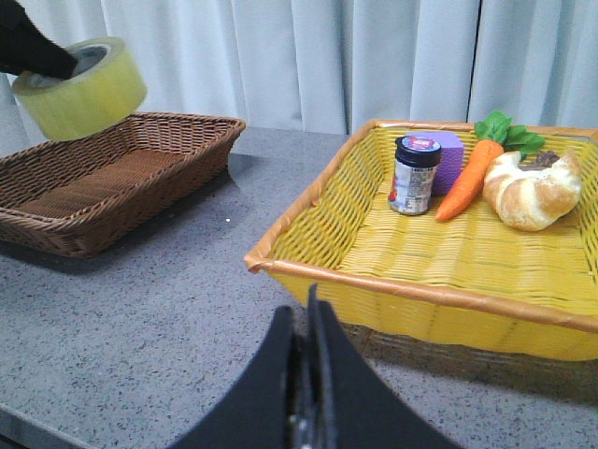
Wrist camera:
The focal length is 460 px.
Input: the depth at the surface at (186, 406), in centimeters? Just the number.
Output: 31.7
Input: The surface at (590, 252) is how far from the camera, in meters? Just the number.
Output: 0.434
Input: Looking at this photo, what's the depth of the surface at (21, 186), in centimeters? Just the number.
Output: 60.4
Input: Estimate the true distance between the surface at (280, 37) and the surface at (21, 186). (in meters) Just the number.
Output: 0.462
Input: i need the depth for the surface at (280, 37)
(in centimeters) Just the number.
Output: 78.7
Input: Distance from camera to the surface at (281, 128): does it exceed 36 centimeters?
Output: yes
